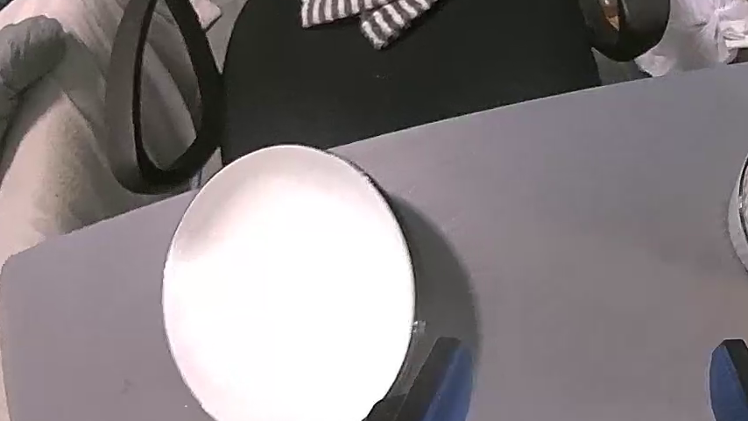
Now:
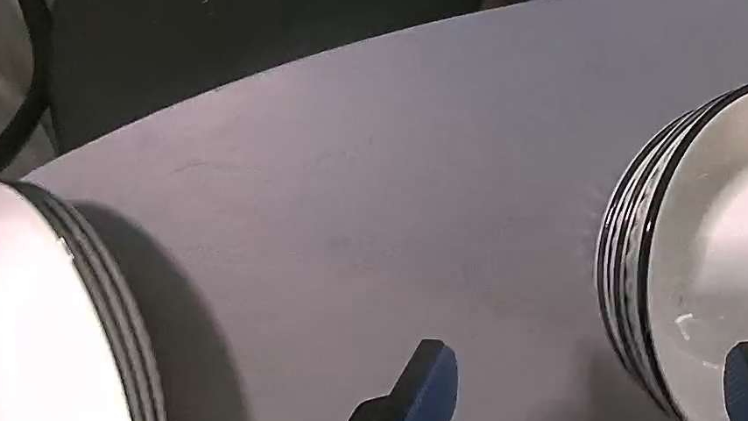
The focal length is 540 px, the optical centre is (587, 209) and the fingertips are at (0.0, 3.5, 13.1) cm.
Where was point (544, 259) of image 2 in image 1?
[675, 253]
